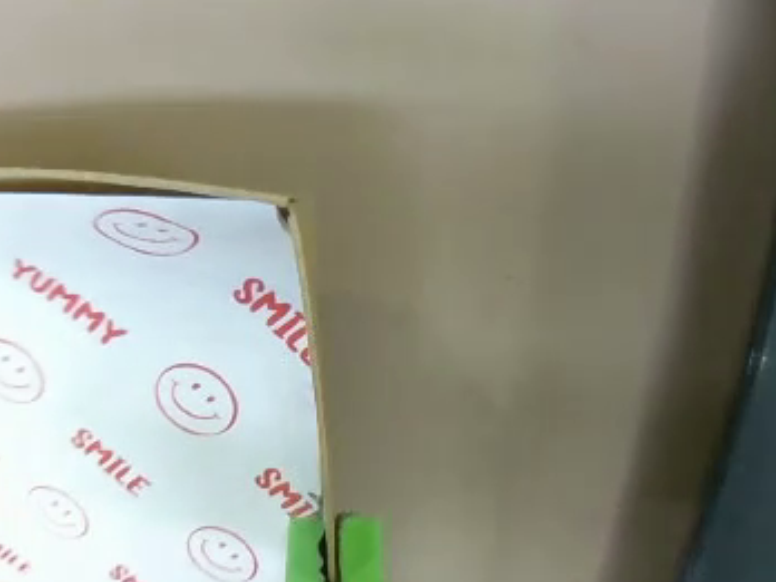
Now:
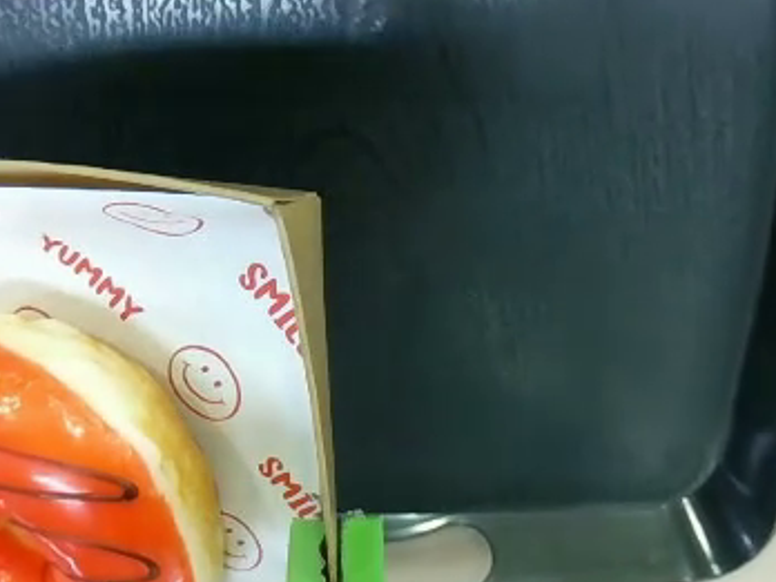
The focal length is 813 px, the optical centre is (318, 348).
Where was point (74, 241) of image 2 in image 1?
moved
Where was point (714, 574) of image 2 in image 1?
out of view
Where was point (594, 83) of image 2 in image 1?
out of view
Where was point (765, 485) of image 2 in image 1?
out of view
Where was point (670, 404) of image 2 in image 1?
out of view
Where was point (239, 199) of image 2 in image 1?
moved
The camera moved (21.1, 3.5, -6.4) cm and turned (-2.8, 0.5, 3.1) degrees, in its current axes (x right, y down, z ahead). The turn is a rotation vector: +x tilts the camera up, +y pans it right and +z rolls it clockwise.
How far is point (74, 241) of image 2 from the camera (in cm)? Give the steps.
Same point in image 1: it moved, so can't triangulate
Depth by eye ≈ 13.9 cm
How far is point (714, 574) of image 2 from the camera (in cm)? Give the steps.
Same point in image 1: out of view, so can't triangulate
Depth by eye ≈ 26.4 cm
